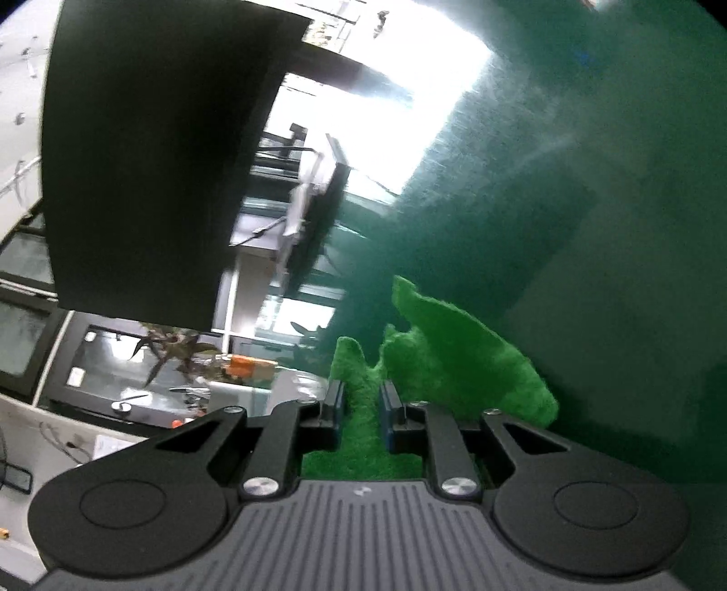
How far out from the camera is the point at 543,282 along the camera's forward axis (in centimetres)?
11.0

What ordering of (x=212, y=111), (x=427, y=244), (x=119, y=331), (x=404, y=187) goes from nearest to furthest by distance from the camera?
(x=427, y=244)
(x=404, y=187)
(x=212, y=111)
(x=119, y=331)

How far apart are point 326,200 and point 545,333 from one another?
13.35 inches

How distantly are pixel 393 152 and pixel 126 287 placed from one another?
1.536 ft

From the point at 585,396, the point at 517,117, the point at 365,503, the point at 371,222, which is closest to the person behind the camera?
the point at 365,503

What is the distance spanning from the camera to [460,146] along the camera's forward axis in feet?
0.560

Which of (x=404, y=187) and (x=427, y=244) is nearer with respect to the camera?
(x=427, y=244)

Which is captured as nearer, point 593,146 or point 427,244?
point 593,146

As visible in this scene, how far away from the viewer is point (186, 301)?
0.516 metres

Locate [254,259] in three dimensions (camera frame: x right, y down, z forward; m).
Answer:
(-0.690, -0.321, 2.152)

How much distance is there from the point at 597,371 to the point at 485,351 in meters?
0.040

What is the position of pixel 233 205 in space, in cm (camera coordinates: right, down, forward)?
(-17.1, -14.0, 42.3)

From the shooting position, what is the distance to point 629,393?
72 mm

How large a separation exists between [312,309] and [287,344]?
0.337ft

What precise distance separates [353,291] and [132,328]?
4.715 ft

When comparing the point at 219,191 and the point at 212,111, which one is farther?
the point at 219,191

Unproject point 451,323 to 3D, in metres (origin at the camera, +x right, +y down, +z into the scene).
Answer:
(0.033, 0.005, 0.118)

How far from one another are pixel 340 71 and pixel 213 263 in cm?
42.1

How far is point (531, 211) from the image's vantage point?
0.393 ft

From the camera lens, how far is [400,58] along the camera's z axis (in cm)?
28.2

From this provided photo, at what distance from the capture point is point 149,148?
1.070 feet

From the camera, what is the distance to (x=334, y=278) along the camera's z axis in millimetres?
320

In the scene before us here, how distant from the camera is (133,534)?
36 millimetres
